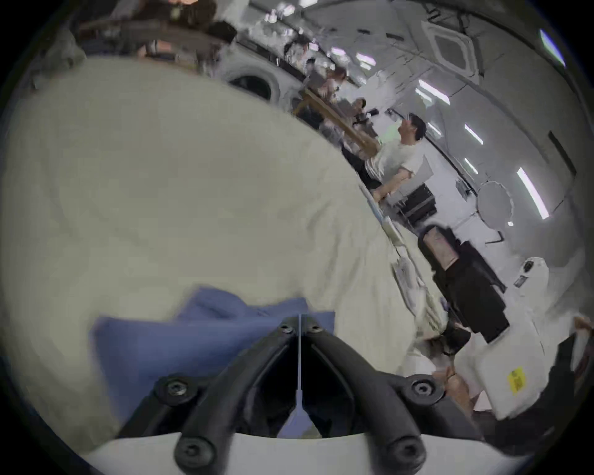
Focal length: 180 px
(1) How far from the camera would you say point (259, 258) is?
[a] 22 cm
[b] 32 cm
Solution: [a] 22 cm
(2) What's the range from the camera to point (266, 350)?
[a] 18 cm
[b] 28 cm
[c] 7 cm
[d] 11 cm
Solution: [c] 7 cm
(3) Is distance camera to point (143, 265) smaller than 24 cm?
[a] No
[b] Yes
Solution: [b] Yes
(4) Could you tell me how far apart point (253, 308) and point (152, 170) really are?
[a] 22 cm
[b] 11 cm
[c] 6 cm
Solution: [a] 22 cm
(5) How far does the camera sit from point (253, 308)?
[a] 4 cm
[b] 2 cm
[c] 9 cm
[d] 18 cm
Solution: [d] 18 cm
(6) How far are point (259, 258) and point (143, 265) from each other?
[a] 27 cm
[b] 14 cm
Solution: [b] 14 cm
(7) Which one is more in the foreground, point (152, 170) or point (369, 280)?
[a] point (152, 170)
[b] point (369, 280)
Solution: [a] point (152, 170)
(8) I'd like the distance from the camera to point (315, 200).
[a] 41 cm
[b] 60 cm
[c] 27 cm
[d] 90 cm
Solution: [a] 41 cm
